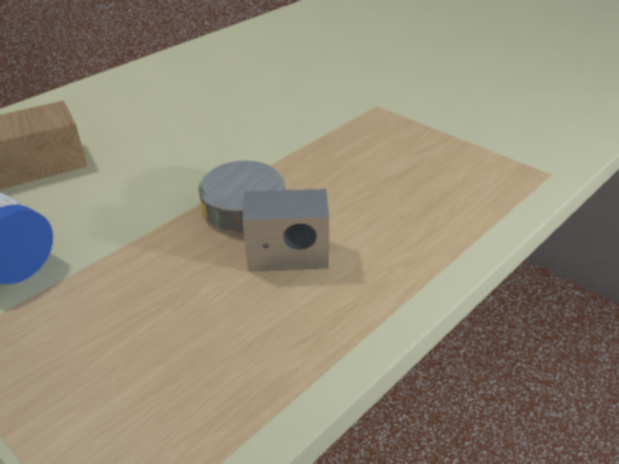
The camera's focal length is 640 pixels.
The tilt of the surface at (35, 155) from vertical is 0 degrees.
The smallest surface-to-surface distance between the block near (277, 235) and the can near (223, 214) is 1.1 cm.
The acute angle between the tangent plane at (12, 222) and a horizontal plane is 90 degrees.
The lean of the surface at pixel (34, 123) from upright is 90 degrees.
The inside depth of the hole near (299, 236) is 3.3 cm.
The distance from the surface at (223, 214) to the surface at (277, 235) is 7.8 cm.
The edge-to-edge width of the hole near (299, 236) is 3.0 cm.
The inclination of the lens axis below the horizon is 38 degrees.
